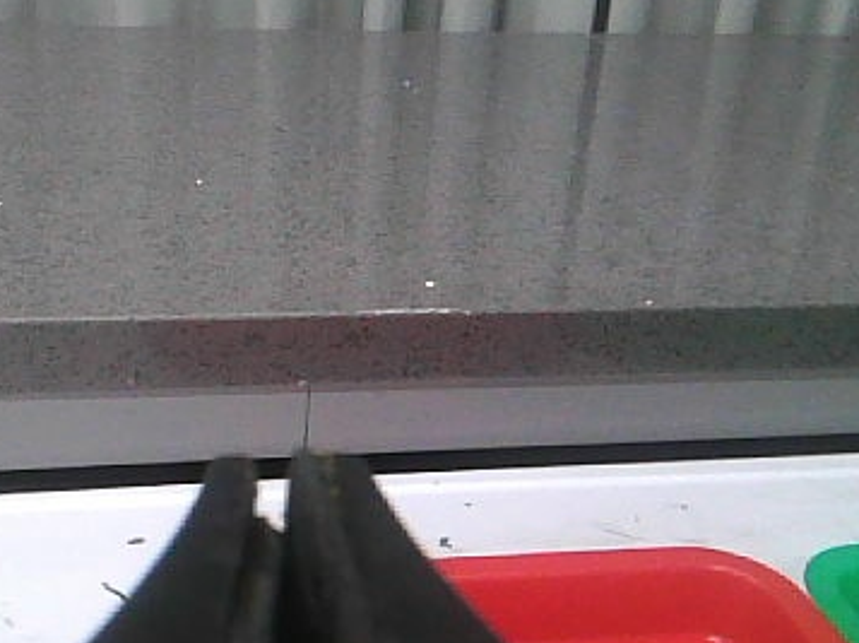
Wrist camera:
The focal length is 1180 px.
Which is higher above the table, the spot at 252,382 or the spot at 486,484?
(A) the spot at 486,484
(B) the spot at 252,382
B
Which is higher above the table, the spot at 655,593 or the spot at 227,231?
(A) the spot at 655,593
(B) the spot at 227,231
B
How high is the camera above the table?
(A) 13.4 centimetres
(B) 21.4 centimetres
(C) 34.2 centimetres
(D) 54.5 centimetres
C
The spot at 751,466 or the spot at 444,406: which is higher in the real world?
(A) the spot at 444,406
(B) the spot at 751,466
A
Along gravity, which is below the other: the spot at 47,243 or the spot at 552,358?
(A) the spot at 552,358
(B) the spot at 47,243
A
